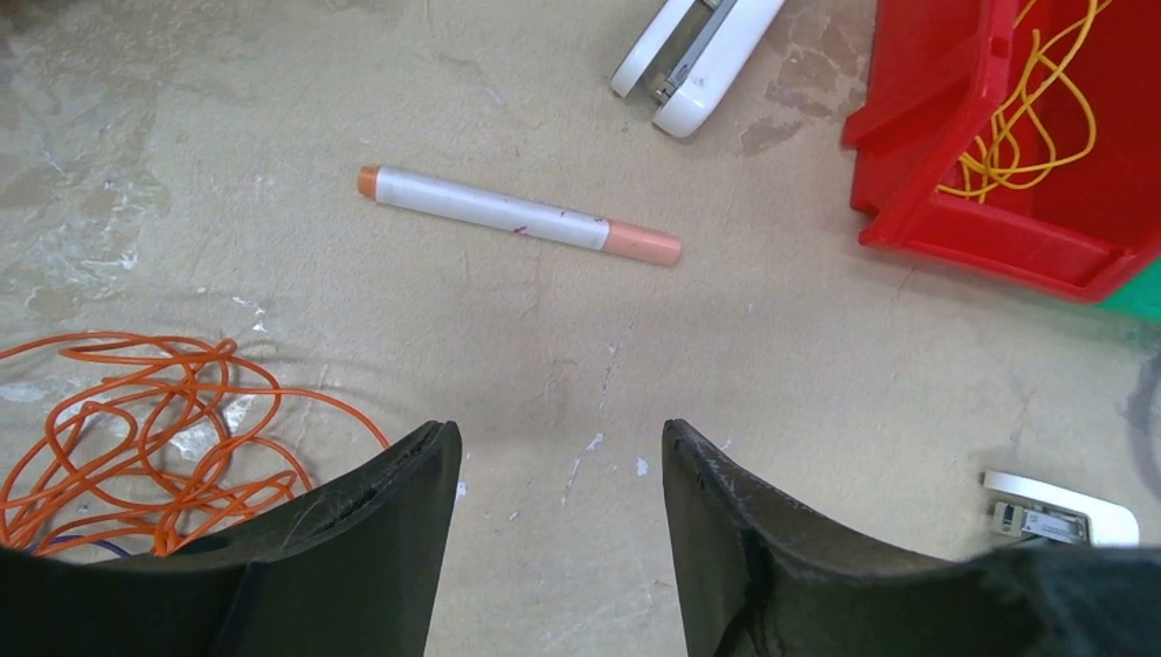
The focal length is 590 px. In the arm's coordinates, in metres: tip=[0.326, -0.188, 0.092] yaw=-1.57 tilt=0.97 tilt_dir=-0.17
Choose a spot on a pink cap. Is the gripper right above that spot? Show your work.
Pink cap: pixel (638, 242)
Going straight down, the gripper lands at: (518, 423)
Gap right in the image ≈ 0.044 m
Gap up in the image ≈ 0.070 m
Image right, in the arm's axes = (cos(yaw), sin(yaw)) = (cos(-1.57), sin(-1.57)) = (0.001, -1.000)
Image up, in the arm's axes = (-sin(yaw), cos(yaw)) = (1.000, 0.001)
Move = gap right · image right + gap up · image up = 0.044 · (0.001, -1.000) + 0.070 · (1.000, 0.001) = (0.070, -0.044) m
Target = tip + move = (0.326, -0.188) + (0.070, -0.044) = (0.396, -0.232) m
Length of the move = √(0.070² + (-0.044)²) = 0.083 m
Lined up (within 0.02 m)? 0.083 ≥ 0.02, so no
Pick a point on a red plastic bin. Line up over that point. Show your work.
Red plastic bin: pixel (1061, 236)
Going straight down, the gripper lands at: (518, 423)
Gap right in the image ≈ 0.212 m
Gap up in the image ≈ 0.076 m
Image right, in the arm's axes = (cos(yaw), sin(yaw)) = (cos(-1.57), sin(-1.57)) = (0.001, -1.000)
Image up, in the arm's axes = (-sin(yaw), cos(yaw)) = (1.000, 0.001)
Move = gap right · image right + gap up · image up = 0.212 · (0.001, -1.000) + 0.076 · (1.000, 0.001) = (0.076, -0.212) m
Target = tip + move = (0.326, -0.188) + (0.076, -0.212) = (0.402, -0.400) m
Length of the move = √(0.076² + (-0.212)²) = 0.225 m
Lined up already (within 0.02 m)? 0.225 ≥ 0.02, so no
